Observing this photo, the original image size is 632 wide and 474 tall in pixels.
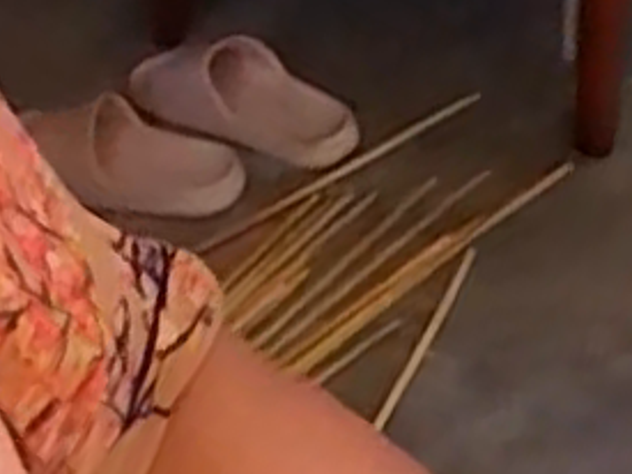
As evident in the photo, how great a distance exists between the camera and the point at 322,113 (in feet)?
4.264

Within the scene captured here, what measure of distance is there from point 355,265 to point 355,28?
14.14 inches

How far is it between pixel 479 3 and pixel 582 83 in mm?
135

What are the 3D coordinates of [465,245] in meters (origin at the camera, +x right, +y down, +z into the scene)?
(0.129, 0.007, 1.209)

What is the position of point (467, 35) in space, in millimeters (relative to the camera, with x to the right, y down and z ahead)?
(148, -197, 1376)

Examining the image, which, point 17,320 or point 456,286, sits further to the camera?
point 456,286

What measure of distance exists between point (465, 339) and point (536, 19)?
31.6 centimetres

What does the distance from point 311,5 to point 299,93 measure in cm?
26.0

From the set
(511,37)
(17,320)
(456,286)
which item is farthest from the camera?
(511,37)

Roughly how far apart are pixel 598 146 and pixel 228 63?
1.165 ft

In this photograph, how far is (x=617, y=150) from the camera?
1311 mm

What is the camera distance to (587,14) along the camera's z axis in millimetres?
1226

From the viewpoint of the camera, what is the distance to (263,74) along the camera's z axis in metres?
1.324

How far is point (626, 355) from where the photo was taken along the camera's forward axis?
3.575ft

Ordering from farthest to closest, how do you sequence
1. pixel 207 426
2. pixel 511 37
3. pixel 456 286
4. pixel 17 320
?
pixel 511 37 → pixel 456 286 → pixel 207 426 → pixel 17 320

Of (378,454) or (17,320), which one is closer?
(17,320)

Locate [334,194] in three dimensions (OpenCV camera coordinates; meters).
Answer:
(0.016, -0.038, 1.258)

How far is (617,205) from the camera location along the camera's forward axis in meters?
1.278

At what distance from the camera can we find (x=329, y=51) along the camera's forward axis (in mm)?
1531

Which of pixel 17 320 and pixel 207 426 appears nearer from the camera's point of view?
pixel 17 320

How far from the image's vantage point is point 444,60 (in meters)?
1.412

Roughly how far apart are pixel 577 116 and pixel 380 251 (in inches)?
9.15

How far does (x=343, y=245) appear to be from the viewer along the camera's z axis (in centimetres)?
124.8
